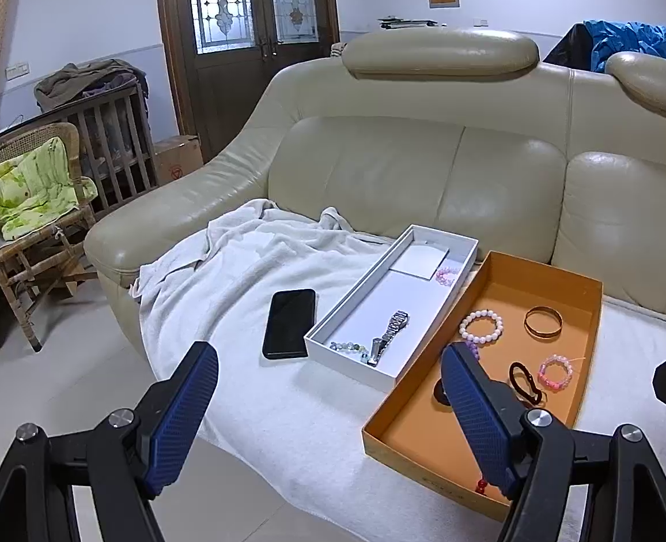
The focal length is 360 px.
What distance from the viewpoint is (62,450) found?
0.063m

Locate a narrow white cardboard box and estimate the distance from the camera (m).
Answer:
(360,289), 0.539 m

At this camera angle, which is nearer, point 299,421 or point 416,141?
point 299,421

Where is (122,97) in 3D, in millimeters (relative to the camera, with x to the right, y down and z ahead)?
(-1117, -907, 1464)

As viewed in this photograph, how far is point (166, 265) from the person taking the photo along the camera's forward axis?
2.142ft

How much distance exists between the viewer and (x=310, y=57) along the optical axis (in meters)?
3.404

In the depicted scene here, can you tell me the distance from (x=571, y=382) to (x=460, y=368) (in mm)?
390

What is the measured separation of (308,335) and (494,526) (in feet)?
1.073

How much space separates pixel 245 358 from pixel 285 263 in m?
0.215

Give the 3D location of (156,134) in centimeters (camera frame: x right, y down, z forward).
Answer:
(-134.6, -103.3, 231.7)

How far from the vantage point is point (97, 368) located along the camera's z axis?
98.0cm

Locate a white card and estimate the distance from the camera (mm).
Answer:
(419, 260), 616 mm

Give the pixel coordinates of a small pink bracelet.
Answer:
(447, 274)

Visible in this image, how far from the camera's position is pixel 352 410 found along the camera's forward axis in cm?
40.7

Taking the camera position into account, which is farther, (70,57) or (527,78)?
(70,57)

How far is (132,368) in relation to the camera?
38.85 inches

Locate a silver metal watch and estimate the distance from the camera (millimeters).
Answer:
[388, 333], 483 millimeters

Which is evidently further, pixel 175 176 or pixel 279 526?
pixel 175 176

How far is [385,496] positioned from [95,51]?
108.91 inches

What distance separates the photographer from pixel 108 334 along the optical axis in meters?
1.123

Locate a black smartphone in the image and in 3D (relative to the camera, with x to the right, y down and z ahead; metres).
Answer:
(290, 322), at (-0.064, 0.077, 0.527)

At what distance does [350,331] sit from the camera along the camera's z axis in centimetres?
49.9
